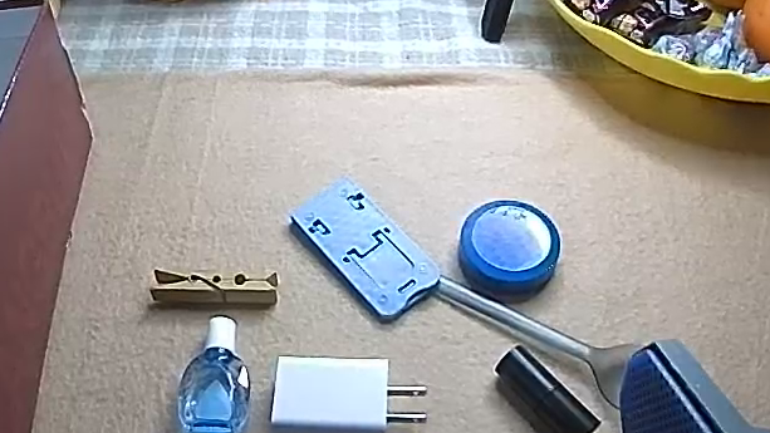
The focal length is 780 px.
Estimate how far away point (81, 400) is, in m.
0.325
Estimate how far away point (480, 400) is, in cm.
31.5
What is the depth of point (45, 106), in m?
0.364
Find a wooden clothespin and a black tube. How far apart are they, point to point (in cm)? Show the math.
Wooden clothespin: at (215, 286), depth ~ 35.4 cm
Black tube: at (544, 387), depth ~ 30.3 cm
Offset across the image ~ 14.7 cm
Depth offset = 35.4 - 30.3 = 5.1 cm
Total distance = sqrt(offset across the image**2 + depth offset**2) = sqrt(14.7**2 + 5.1**2) = 15.6 cm
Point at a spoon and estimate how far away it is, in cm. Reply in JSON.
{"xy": [523, 330], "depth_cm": 33.5}
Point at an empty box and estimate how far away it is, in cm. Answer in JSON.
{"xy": [27, 240], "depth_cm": 33.1}
